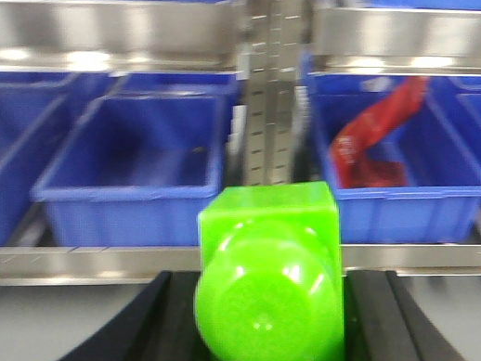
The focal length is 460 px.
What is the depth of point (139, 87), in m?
1.471
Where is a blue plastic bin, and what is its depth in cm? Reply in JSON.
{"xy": [131, 179], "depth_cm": 126.5}
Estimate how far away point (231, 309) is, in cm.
9.1
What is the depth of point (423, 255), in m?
1.056
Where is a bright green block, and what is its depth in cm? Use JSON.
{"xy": [269, 295], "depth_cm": 9.1}
